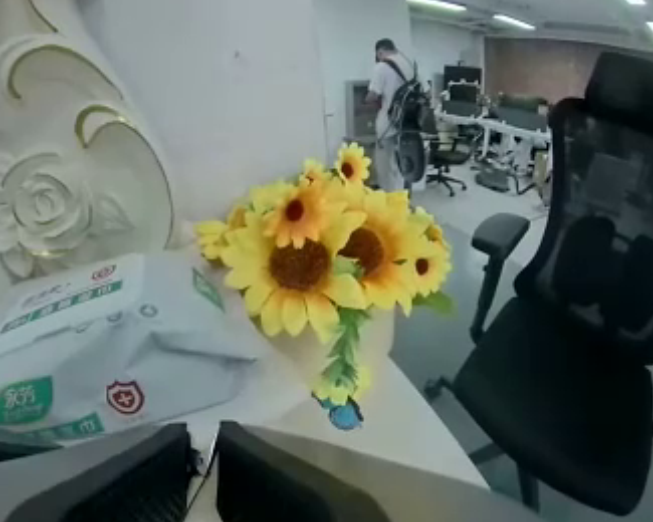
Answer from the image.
Query: Need depth of pixel x=101, y=239 from the camera.
Options: 6.8 inches | 3.4 inches
Result: 6.8 inches
Query: closer to camera: pixel x=35, y=424 or pixel x=364, y=19?
Options: pixel x=364, y=19 | pixel x=35, y=424
Result: pixel x=35, y=424
Query: Taking depth into account, what's the distance between pixel x=364, y=19 and pixel x=101, y=239?
Options: 152.9 inches | 273.0 inches
Result: 152.9 inches
Query: Pixel x=155, y=338 or pixel x=195, y=179: which one is farther away from the camera?
Options: pixel x=195, y=179 | pixel x=155, y=338
Result: pixel x=195, y=179
Query: How far apart, point to point, are pixel x=244, y=380 and pixel x=35, y=424?
Options: 4.1 inches | 7.9 inches
Result: 4.1 inches
Query: Camera distance of pixel x=244, y=380?
Options: 5.5 inches | 1.2 inches | 2.6 inches
Result: 5.5 inches
Query: Roughly how far is pixel x=155, y=338 from pixel x=85, y=41 in the actual scene?
Options: 13.7 inches | 3.7 inches | 7.1 inches
Result: 7.1 inches
Query: How far back from the lens is pixel x=85, y=41?
Options: 14.4 inches | 8.2 inches | 4.7 inches
Result: 4.7 inches
